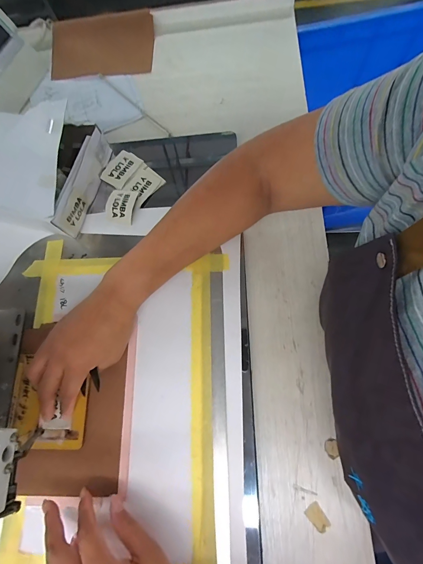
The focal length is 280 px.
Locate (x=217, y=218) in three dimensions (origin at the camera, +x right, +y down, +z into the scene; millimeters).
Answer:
(7, -71, 309)

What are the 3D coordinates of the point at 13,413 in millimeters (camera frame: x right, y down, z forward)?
(-233, 155, 327)

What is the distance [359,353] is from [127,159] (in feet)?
1.31

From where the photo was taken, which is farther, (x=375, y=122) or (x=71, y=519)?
(x=71, y=519)

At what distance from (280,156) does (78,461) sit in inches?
15.64

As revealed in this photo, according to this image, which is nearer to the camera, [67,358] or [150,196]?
[67,358]

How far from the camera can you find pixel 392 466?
198mm

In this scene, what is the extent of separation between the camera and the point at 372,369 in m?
0.21

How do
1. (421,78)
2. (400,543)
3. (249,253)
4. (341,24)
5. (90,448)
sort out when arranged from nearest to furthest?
(421,78)
(400,543)
(90,448)
(249,253)
(341,24)

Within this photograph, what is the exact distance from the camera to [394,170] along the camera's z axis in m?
0.21

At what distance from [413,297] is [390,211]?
2.92 inches

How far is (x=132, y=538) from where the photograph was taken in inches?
10.36

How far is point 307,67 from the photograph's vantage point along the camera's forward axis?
2.105 feet

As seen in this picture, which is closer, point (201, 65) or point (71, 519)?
point (71, 519)

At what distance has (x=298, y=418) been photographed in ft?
1.06

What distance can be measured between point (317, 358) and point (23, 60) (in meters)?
0.70

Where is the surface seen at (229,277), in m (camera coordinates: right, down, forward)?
(0.023, -0.006, 0.360)

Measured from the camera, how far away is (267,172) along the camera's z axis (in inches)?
11.28

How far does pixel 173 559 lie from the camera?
0.892 feet

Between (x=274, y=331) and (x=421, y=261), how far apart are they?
189 millimetres

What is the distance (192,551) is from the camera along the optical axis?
0.28 metres

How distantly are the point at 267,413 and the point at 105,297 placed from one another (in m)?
0.23

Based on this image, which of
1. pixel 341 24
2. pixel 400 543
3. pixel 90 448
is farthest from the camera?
pixel 341 24
